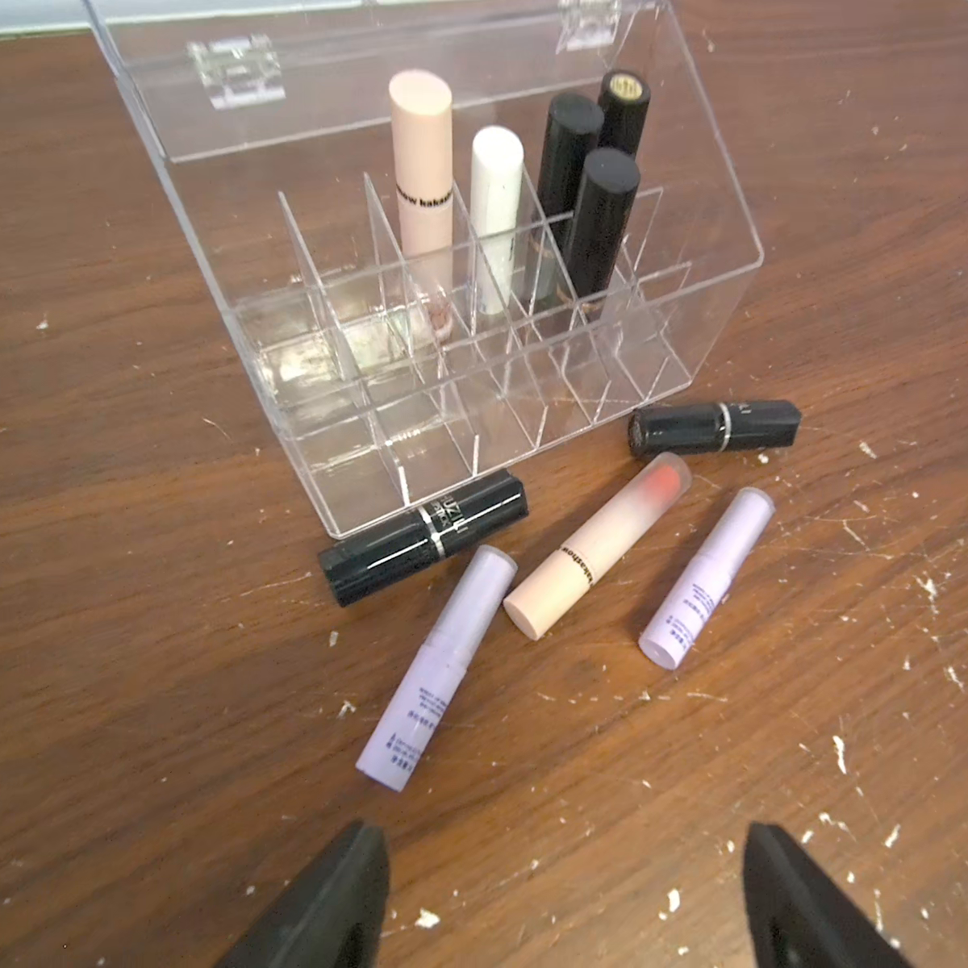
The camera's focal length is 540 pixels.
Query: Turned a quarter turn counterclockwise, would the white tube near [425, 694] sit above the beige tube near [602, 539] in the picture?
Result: no
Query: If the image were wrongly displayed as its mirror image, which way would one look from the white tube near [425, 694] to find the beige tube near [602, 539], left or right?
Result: left
